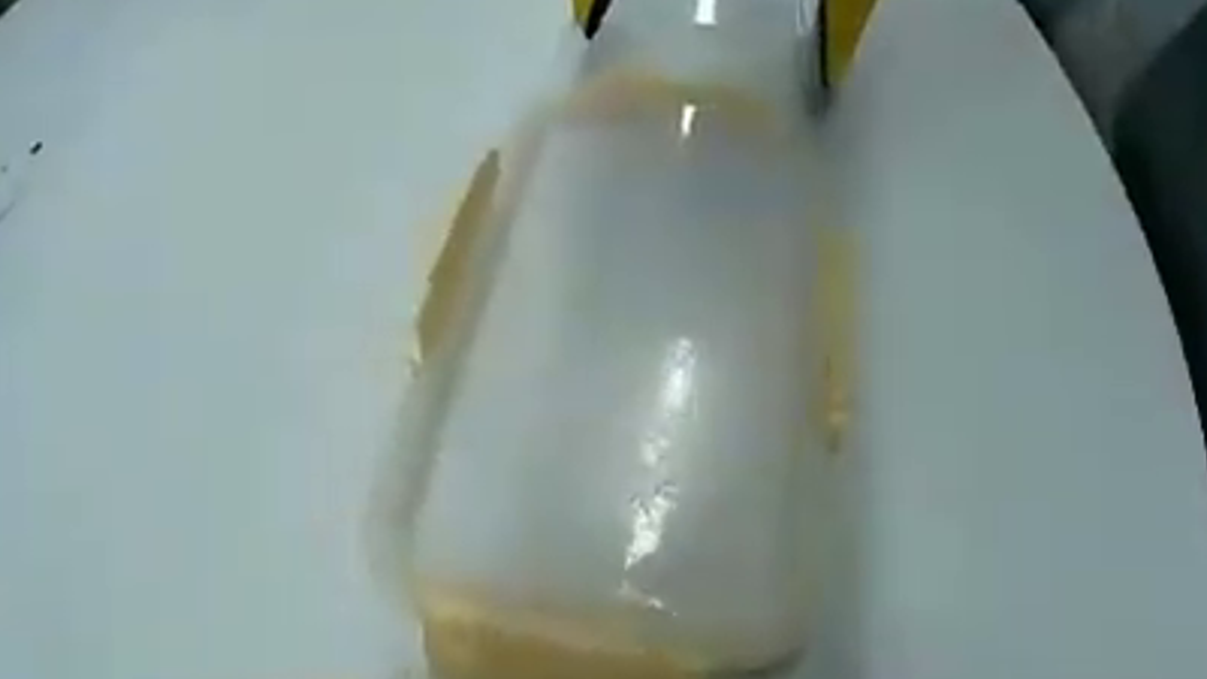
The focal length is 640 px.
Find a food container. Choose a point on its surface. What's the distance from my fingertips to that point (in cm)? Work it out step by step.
Where the fingertips would meet: at (603, 651), depth ≈ 12.4 cm
Food container: at (608, 502), depth ≈ 15.4 cm
Ahead = object depth − fingertip depth = 15.4 − 12.4 = 3.0 cm
Right of the fingertips ≈ 0.1 cm
Down from the fingertips ≈ -2.7 cm
Straight-line distance = √(ahead² + right² + down²) = √(3.0² + 0.1² + (-2.7)²) = 4.0 cm
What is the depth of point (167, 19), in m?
0.299
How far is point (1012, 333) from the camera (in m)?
0.173
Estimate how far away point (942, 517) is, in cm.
14.9
